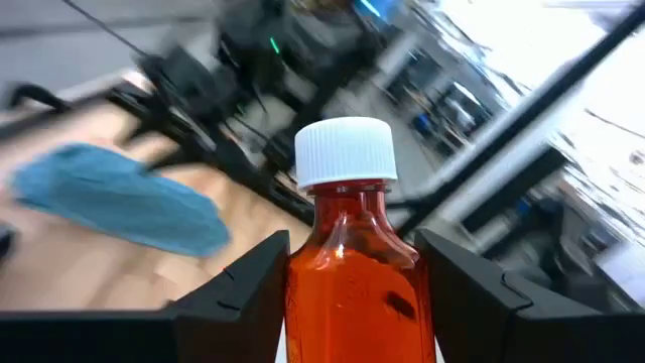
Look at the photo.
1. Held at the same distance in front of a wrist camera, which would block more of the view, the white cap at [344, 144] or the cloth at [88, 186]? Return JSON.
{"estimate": "the cloth"}
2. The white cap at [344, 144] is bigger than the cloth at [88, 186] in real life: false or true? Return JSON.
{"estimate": "false"}
